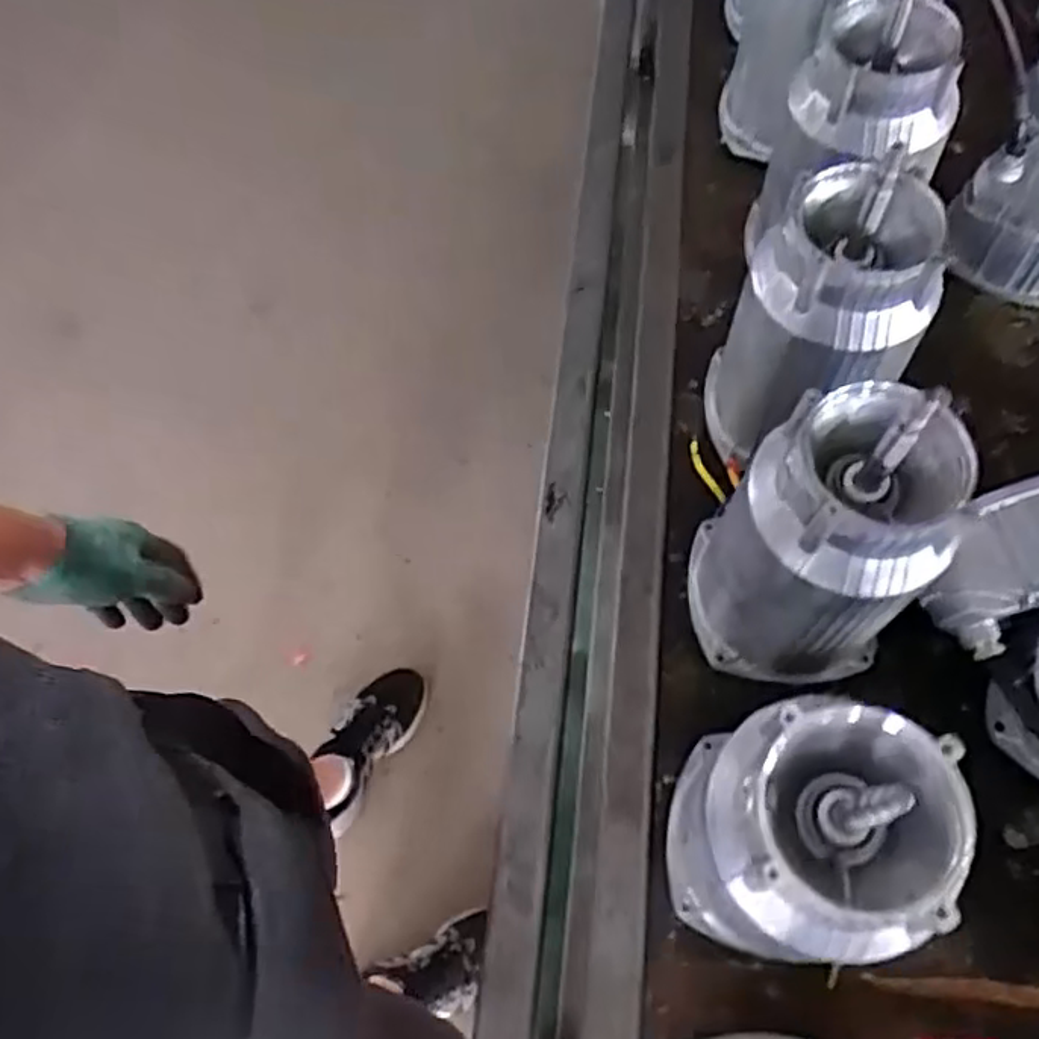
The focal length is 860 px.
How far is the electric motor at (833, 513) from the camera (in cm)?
53.6
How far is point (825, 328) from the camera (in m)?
0.55
